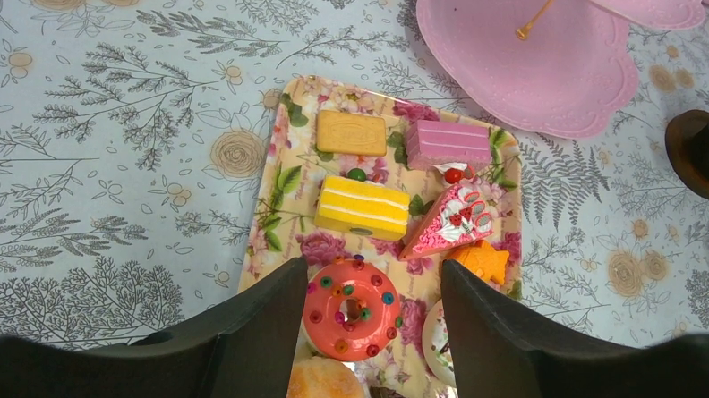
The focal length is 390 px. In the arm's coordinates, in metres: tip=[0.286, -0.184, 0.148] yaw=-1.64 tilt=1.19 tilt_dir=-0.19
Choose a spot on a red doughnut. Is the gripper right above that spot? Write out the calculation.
Red doughnut: at (351, 317)
Going straight down, the gripper lands at: (328, 294)
Error right in the picture: about 0.016 m
Error up in the picture: about -0.014 m
Picture right, in the arm's axes = (cos(yaw), sin(yaw)) = (cos(-1.64), sin(-1.64)) = (-0.069, -0.998)
Picture up, in the arm's axes = (-sin(yaw), cos(yaw)) = (0.998, -0.069)
Move = error right * picture right + error up * picture up = 0.016 * (-0.069, -0.998) + (-0.014) * (0.998, -0.069) = (-0.015, -0.015) m
Target = tip + move = (0.286, -0.184) + (-0.015, -0.015) = (0.271, -0.199) m
Distance to move = sqrt((-0.015)^2 + (-0.015)^2) = 0.021 m
Lined up (within 0.02 m)? 0.021 >= 0.02, so no
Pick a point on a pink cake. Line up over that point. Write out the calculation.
Pink cake: at (456, 224)
Going straight down, the gripper lands at: (328, 294)
Error right in the picture: about 0.090 m
Error up in the picture: about 0.052 m
Picture right, in the arm's axes = (cos(yaw), sin(yaw)) = (cos(-1.64), sin(-1.64)) = (-0.069, -0.998)
Picture up, in the arm's axes = (-sin(yaw), cos(yaw)) = (0.998, -0.069)
Move = error right * picture right + error up * picture up = 0.090 * (-0.069, -0.998) + 0.052 * (0.998, -0.069) = (0.046, -0.093) m
Target = tip + move = (0.286, -0.184) + (0.046, -0.093) = (0.332, -0.277) m
Distance to move = sqrt(0.046^2 + (-0.093)^2) = 0.104 m
Lined up already (within 0.02 m)? 0.104 >= 0.02, so no
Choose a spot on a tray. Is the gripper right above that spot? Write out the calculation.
Tray: at (285, 234)
Going straight down, the gripper lands at: (328, 294)
Error right in the picture: about -0.028 m
Error up in the picture: about 0.044 m
Picture right, in the arm's axes = (cos(yaw), sin(yaw)) = (cos(-1.64), sin(-1.64)) = (-0.069, -0.998)
Picture up, in the arm's axes = (-sin(yaw), cos(yaw)) = (0.998, -0.069)
Move = error right * picture right + error up * picture up = -0.028 * (-0.069, -0.998) + 0.044 * (0.998, -0.069) = (0.046, 0.025) m
Target = tip + move = (0.286, -0.184) + (0.046, 0.025) = (0.332, -0.159) m
Distance to move = sqrt(0.046^2 + 0.025^2) = 0.052 m
Lined up (within 0.02 m)? 0.052 >= 0.02, so no
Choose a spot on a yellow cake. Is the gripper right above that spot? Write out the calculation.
Yellow cake: at (361, 209)
Going straight down, the gripper lands at: (328, 294)
Error right in the picture: about 0.021 m
Error up in the picture: about 0.060 m
Picture right, in the arm's axes = (cos(yaw), sin(yaw)) = (cos(-1.64), sin(-1.64)) = (-0.069, -0.998)
Picture up, in the arm's axes = (-sin(yaw), cos(yaw)) = (0.998, -0.069)
Move = error right * picture right + error up * picture up = 0.021 * (-0.069, -0.998) + 0.060 * (0.998, -0.069) = (0.058, -0.025) m
Target = tip + move = (0.286, -0.184) + (0.058, -0.025) = (0.344, -0.209) m
Distance to move = sqrt(0.058^2 + (-0.025)^2) = 0.063 m
Lined up (within 0.02 m)? 0.063 >= 0.02, so no
